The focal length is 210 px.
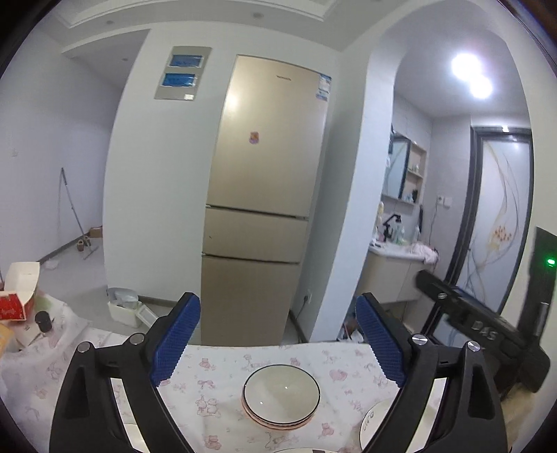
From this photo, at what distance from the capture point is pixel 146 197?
1.334 m

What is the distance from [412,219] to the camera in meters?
1.870

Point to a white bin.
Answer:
(125, 307)

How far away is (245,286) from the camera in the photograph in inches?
43.74

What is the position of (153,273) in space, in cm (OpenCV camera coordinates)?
(-99.9, 30.3, 148.4)

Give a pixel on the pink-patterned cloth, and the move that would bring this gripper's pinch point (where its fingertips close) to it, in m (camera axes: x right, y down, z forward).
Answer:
[216,369], offset (-0.130, 0.250, 0.243)

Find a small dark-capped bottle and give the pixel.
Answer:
(44, 322)

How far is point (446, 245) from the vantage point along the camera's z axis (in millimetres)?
1540

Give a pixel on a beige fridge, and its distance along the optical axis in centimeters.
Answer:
[265,195], 101.8 centimeters

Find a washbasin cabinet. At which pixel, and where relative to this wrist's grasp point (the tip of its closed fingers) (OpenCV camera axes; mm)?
(393,275), offset (871, 272, 1296)

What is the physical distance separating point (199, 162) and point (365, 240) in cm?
123.3

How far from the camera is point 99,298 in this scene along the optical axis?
1.281 meters

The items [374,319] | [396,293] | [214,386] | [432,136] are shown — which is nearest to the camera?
[374,319]

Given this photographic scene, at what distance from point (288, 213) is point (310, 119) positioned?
1.640ft

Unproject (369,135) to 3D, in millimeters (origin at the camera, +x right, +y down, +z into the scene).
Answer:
(560, -608, 1128)

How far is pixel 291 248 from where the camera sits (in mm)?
1121

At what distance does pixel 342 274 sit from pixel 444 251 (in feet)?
3.836

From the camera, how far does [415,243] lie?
5.535 ft

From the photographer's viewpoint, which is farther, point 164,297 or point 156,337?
point 164,297

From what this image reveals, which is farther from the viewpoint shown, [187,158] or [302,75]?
[187,158]

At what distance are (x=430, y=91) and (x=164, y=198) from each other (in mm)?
2452

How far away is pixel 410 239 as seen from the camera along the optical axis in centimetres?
190.4
